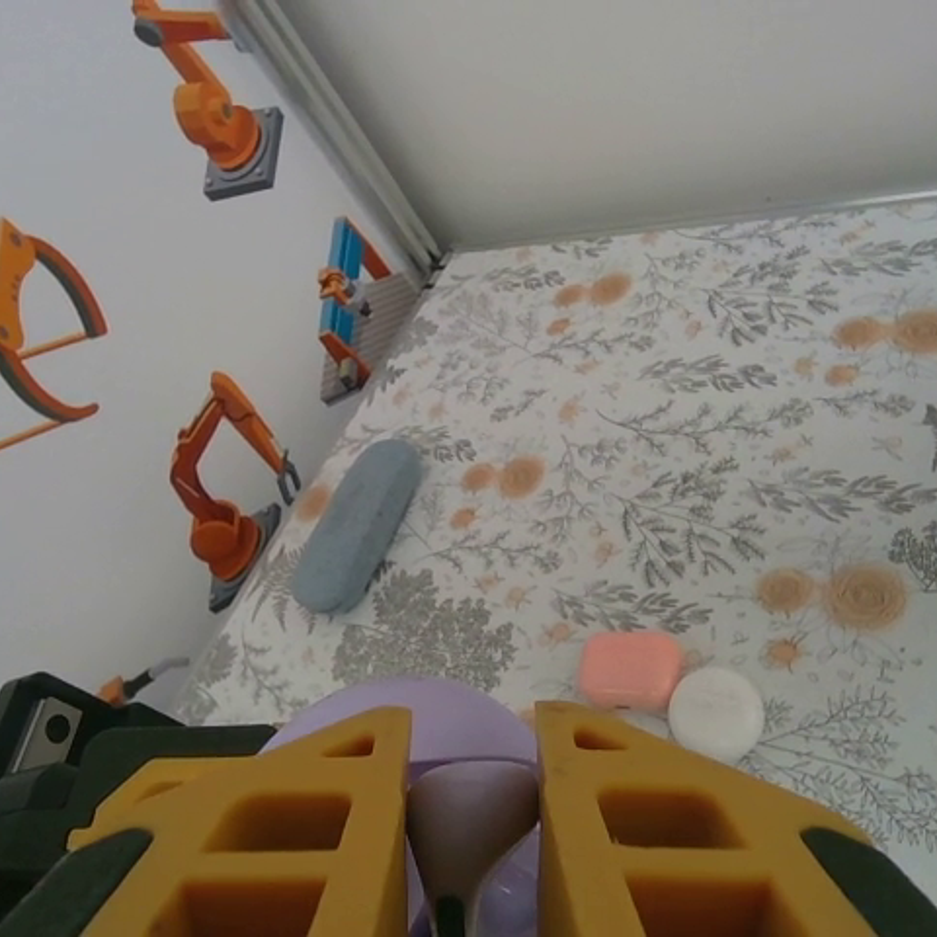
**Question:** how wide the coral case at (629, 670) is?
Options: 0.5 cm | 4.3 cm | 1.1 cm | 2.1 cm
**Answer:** 4.3 cm

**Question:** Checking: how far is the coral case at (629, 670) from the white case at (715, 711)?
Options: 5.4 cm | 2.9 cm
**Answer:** 5.4 cm

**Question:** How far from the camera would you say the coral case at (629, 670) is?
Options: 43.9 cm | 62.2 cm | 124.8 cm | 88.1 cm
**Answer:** 43.9 cm

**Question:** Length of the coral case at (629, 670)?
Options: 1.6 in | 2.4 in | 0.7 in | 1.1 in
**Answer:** 2.4 in

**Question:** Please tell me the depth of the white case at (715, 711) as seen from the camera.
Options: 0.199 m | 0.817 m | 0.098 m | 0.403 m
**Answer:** 0.403 m

